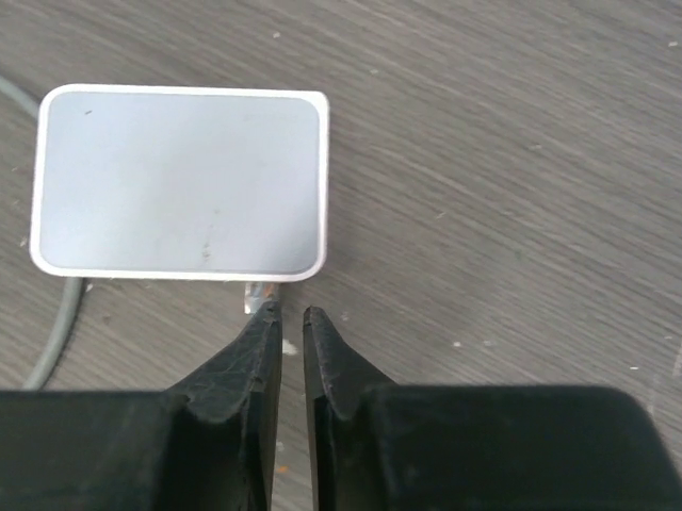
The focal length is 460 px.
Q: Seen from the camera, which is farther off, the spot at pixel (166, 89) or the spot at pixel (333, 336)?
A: the spot at pixel (166, 89)
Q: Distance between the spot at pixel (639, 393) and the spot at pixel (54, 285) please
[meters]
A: 0.235 meters
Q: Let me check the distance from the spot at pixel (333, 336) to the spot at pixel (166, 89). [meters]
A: 0.112 meters
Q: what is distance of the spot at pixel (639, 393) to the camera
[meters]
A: 0.186 meters
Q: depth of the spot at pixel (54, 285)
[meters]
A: 0.178 meters
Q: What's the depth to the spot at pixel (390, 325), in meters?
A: 0.184 meters
